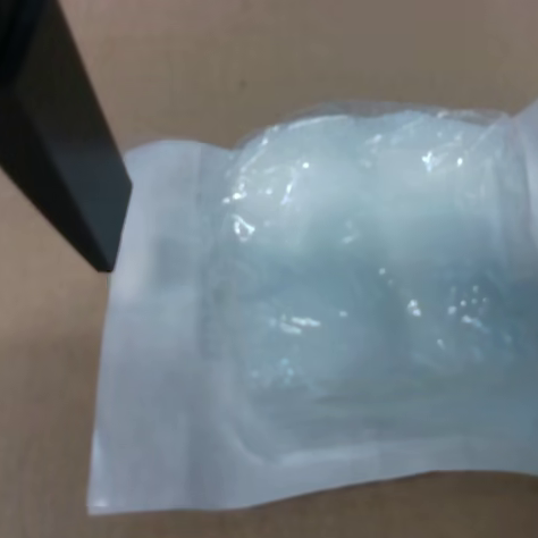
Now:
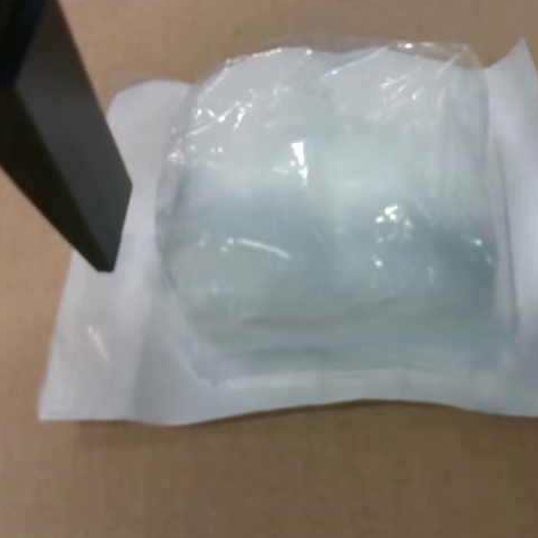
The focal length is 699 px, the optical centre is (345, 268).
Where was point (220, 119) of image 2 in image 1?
[268, 192]
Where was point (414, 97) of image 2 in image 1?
[459, 163]
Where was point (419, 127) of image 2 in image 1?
[468, 194]
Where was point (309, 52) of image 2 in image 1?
[351, 121]
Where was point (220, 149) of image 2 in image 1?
[272, 223]
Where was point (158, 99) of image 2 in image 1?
[176, 159]
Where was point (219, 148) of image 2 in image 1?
[270, 221]
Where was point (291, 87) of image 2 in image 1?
[337, 156]
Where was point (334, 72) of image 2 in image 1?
[377, 140]
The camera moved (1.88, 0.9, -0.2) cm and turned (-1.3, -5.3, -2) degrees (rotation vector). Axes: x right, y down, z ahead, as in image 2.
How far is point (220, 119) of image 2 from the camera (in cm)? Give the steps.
In image 1: (268, 192)
Lens distortion: small
With the camera's turn undone = (268, 192) rotated by (1.3, 5.3, 2) degrees = (336, 175)
Parallax in x = 336 − 220 = 116 px
Pixels from centre = 336 − 345 = -9 px
Depth = (focal length × move right − pixels from centre × move ahead) ÷ parallax = (699 × 1.88 − (-9) × (-0.2)) ÷ 116 = (1314.12 − 1.8) ÷ 116 = 1312.32 ÷ 116 = 11.3 cm
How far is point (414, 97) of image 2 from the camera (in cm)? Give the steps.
In image 1: (459, 163)
Lens distortion: small
With the camera's turn undone = (459, 163) rotated by (1.3, 5.3, 2) degrees = (531, 150)
Parallax in x = 531 − 414 = 117 px
Pixels from centre = 531 − 345 = 186 px
Depth = (focal length × move right − pixels from centre × move ahead) ÷ parallax = (699 × 1.88 − 186 × (-0.2)) ÷ 117 = (1314.12 − (-37.2)) ÷ 117 = 1351.32 ÷ 117 = 11.5 cm
